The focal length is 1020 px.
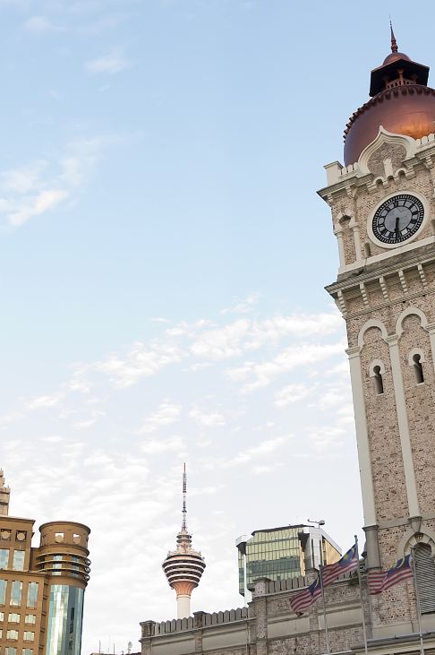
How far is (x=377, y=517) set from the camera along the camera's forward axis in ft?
130

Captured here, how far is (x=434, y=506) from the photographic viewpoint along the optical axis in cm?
3839

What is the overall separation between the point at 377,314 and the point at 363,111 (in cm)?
1082

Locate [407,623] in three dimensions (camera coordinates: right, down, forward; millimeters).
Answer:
(6704, 10388, 37007)

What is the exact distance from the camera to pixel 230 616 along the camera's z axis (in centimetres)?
4199

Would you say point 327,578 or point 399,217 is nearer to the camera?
point 327,578

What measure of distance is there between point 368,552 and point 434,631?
13.3 ft

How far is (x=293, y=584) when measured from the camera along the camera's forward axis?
136 ft

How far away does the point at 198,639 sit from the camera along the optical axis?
1658 inches

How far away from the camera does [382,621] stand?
37588mm

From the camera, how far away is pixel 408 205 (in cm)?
4408

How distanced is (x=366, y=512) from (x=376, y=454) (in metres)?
2.28

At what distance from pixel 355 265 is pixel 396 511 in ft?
35.9

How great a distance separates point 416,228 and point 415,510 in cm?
1201

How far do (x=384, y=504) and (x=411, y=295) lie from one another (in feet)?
28.5

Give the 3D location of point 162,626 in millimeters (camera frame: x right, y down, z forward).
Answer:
(-2338, 12564, 43894)

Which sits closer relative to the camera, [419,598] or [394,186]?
[419,598]

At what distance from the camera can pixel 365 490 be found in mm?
40379

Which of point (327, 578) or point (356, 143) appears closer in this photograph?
point (327, 578)

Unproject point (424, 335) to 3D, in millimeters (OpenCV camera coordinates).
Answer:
(8365, 301, 41487)

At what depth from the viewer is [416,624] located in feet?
120
